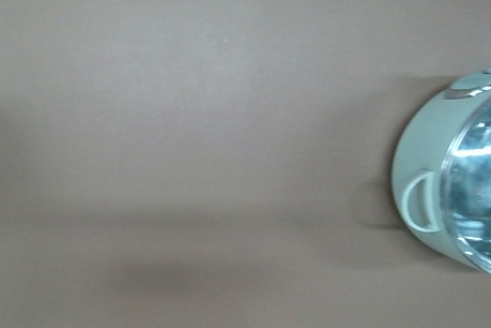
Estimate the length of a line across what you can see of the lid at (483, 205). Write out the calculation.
Physical size ≈ 18.4 cm
Opposite edges: (483, 105), (483, 268)
Size in the image = 268 - 105 = 163 px
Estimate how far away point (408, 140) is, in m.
0.540
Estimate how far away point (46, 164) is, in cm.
59.4
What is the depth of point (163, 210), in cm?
60.4
